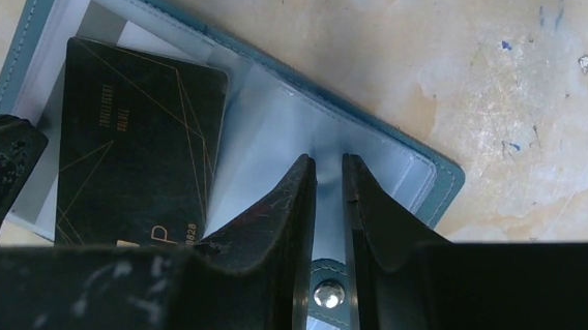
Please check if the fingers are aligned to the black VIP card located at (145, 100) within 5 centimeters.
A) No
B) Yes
A
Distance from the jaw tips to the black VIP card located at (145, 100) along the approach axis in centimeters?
1.4 centimeters
